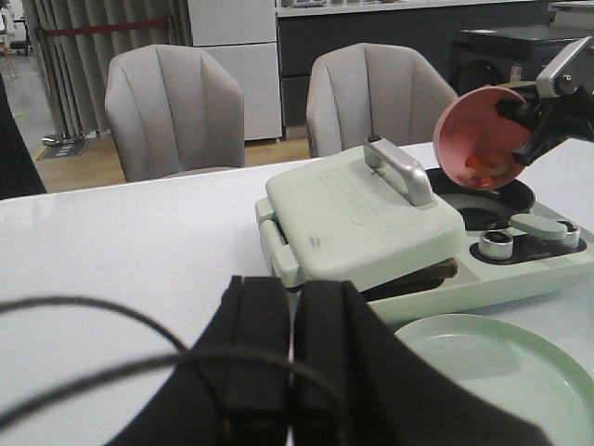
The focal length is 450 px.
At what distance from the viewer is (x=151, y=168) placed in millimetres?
1671

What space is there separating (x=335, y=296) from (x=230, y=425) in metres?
0.04

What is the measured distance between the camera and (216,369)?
0.244 ft

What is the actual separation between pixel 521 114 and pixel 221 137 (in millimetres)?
1313

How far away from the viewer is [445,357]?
0.44 meters

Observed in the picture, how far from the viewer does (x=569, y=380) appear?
39.9 centimetres

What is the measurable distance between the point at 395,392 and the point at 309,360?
22 mm

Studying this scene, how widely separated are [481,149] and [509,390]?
1.089 feet

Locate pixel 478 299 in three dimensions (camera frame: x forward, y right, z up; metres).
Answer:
(0.467, 0.184, -0.099)

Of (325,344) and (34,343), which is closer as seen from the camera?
(325,344)

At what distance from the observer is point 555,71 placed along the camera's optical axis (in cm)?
46.2

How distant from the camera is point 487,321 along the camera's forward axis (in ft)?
1.50

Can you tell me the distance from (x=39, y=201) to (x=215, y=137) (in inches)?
37.42

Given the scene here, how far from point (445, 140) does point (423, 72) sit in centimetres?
87.4

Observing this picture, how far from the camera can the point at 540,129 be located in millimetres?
515

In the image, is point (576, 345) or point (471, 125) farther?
point (471, 125)

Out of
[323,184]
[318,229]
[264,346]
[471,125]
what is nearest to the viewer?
[264,346]

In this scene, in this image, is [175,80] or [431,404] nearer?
[431,404]

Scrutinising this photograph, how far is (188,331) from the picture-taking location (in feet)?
1.64

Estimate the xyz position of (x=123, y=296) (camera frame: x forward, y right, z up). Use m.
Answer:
(0.562, -0.214, -0.116)

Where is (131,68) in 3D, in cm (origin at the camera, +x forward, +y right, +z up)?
(159.3, -57.9, 46.6)

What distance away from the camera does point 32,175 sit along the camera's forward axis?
6.767ft

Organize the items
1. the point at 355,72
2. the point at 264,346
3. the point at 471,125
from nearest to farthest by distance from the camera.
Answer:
the point at 264,346
the point at 471,125
the point at 355,72
